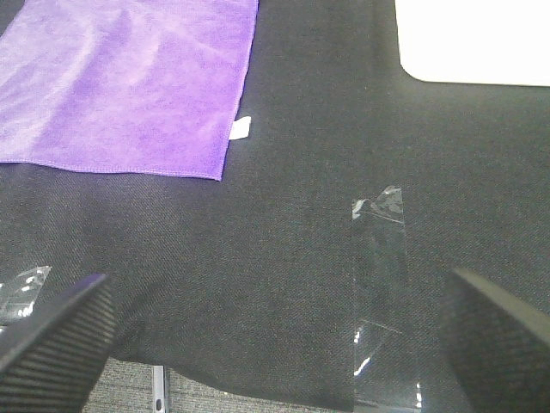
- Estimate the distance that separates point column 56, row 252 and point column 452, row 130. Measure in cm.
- around 37.9 centimeters
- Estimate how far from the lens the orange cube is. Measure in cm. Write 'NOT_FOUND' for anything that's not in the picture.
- NOT_FOUND
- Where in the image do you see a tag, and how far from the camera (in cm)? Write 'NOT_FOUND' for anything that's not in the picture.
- column 241, row 128, 43.6 centimeters
